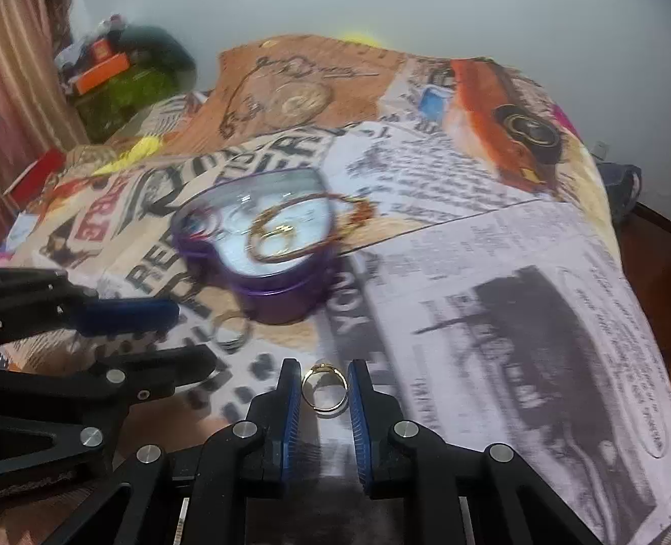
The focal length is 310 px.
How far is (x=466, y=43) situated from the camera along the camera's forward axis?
945mm

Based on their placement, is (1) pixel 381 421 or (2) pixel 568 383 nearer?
(1) pixel 381 421

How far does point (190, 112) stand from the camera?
0.847 m

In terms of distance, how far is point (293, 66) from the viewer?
511 mm

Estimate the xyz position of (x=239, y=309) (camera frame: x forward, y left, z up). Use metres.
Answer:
(0.159, 0.051, -0.019)

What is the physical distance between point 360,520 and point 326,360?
0.073 m

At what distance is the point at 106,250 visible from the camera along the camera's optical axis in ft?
0.709

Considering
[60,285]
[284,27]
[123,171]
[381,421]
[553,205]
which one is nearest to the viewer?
[381,421]

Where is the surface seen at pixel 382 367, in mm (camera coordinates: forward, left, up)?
(133, -21, -41)

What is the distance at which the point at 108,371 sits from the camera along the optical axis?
0.080 meters

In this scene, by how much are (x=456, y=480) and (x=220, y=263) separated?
0.131m

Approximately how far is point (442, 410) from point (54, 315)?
174 mm

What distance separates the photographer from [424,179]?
0.742ft

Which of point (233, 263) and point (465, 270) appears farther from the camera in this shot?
point (465, 270)

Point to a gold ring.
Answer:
(323,389)

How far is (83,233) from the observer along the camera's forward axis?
0.232 meters

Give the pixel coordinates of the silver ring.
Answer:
[230,333]

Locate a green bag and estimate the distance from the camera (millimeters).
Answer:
(126, 90), 1071 millimeters

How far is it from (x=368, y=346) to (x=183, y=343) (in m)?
0.092

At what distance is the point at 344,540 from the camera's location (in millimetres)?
72
